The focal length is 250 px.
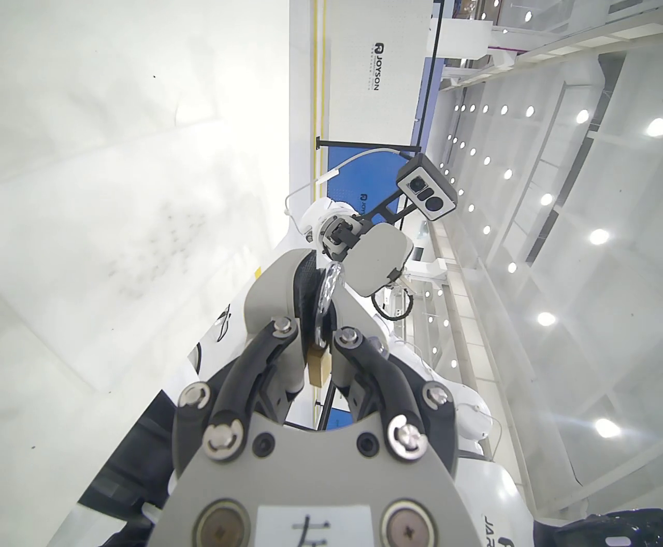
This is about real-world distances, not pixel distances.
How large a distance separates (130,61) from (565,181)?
34.886ft

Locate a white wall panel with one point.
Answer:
(376, 68)

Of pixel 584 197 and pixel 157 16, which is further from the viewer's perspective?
pixel 584 197

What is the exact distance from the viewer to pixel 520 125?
832.7 centimetres

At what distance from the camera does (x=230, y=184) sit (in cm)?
38.0

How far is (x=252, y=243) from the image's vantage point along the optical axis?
50.0 cm

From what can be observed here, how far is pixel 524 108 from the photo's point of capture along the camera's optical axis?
817.0 cm

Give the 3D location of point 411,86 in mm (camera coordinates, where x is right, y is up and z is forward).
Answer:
(907, 1923, 2456)

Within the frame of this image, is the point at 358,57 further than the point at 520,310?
No

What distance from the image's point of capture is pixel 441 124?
10.204 metres

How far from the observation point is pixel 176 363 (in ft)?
1.140

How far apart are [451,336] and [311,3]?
352.78 inches

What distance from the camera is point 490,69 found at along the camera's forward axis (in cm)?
855.1

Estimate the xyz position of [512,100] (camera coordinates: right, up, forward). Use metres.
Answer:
(7.054, 6.477, 8.625)

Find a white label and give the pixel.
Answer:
(313, 529)

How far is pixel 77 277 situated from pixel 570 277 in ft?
32.324

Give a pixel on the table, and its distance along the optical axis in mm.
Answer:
[104, 155], 197 mm

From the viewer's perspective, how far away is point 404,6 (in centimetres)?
208.4

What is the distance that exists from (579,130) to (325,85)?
9118mm

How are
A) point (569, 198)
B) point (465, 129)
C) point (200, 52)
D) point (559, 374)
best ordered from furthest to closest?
point (465, 129) > point (569, 198) > point (559, 374) > point (200, 52)

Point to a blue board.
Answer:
(362, 202)
